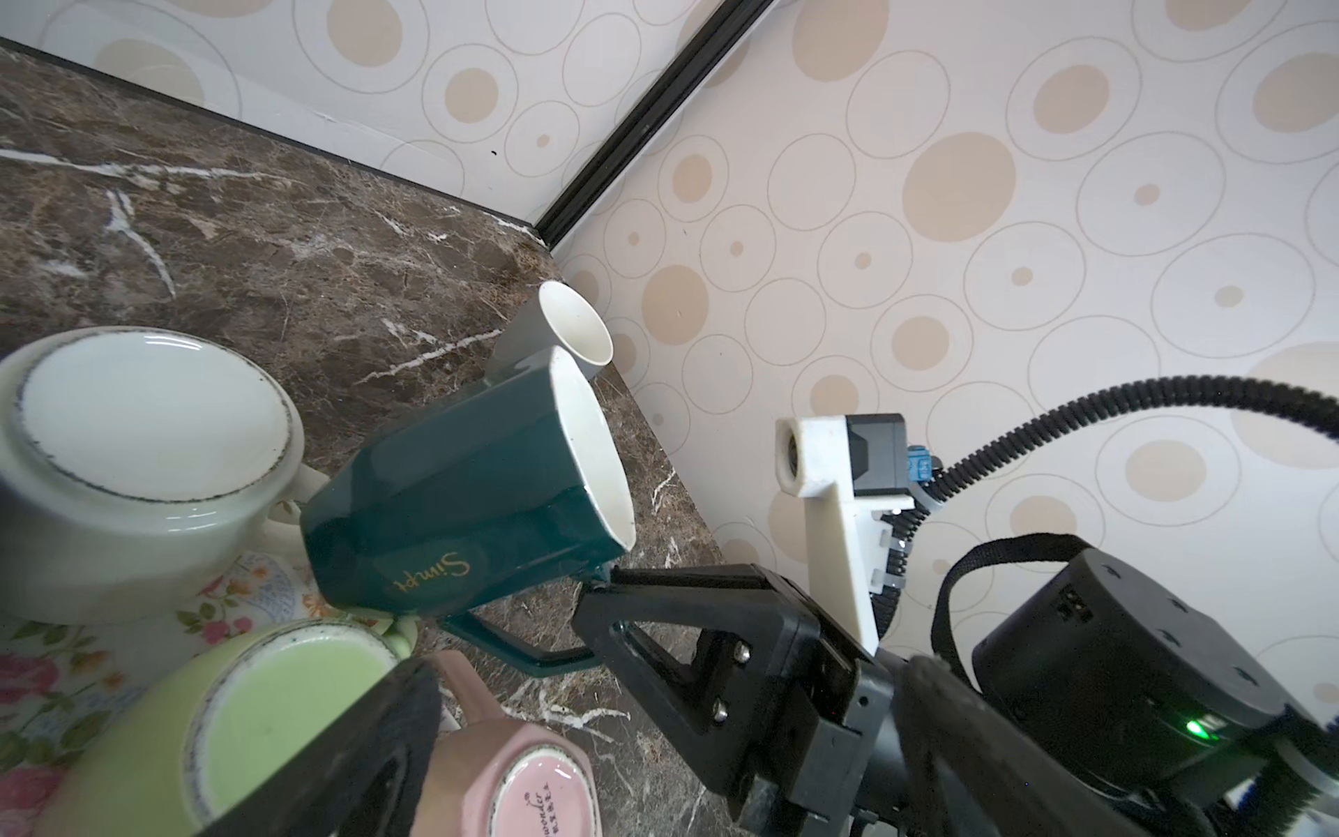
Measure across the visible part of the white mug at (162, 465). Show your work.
Actual size ~ 10.5 cm
Opposite edges: (162, 330), (162, 610)
Apparent size = 610 - 330 = 280 px
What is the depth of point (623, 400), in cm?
60.2
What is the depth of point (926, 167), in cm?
51.9
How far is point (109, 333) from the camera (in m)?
0.165
